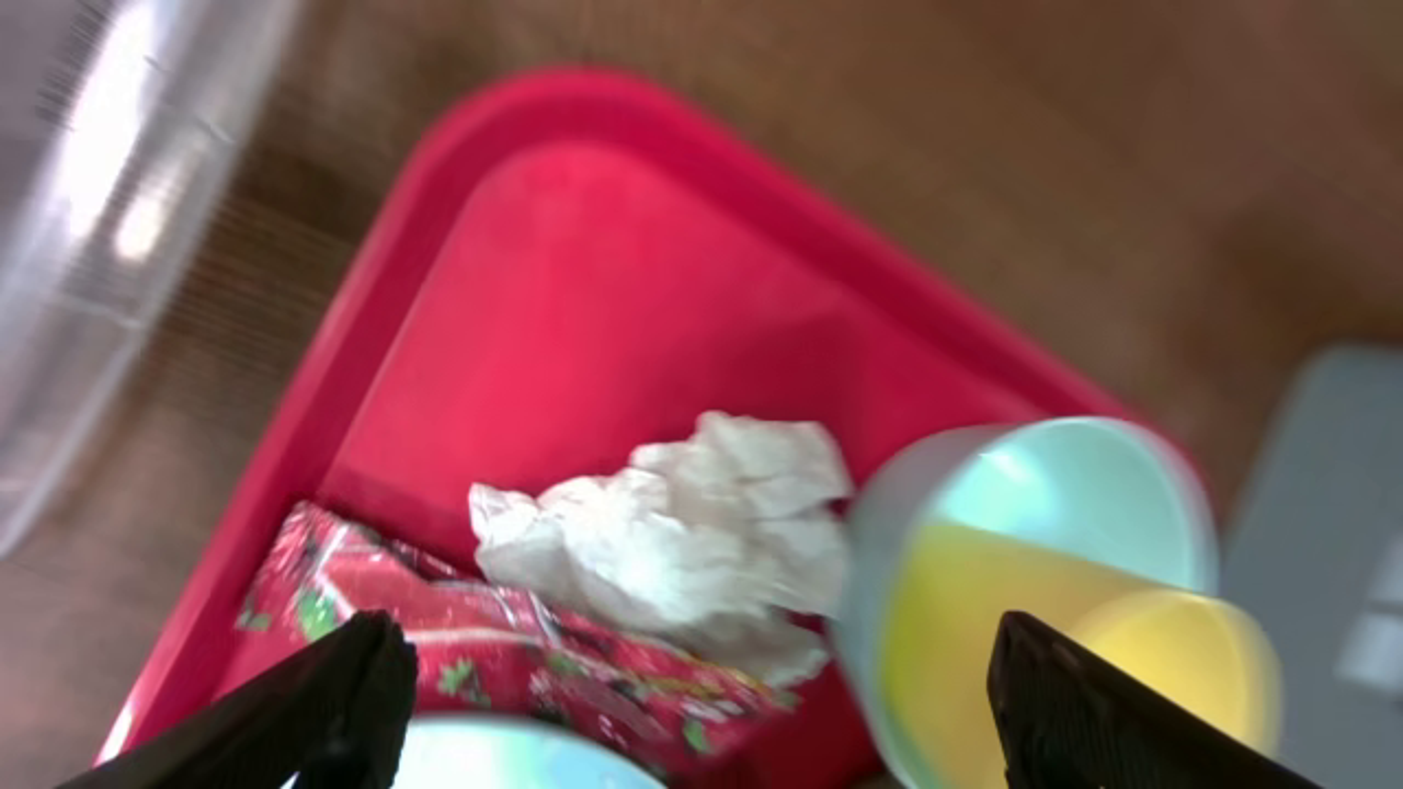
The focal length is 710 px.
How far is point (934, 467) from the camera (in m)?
0.190
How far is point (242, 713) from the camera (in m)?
0.066
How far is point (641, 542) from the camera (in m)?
0.180
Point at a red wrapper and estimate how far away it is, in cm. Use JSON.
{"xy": [518, 658], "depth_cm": 18.1}
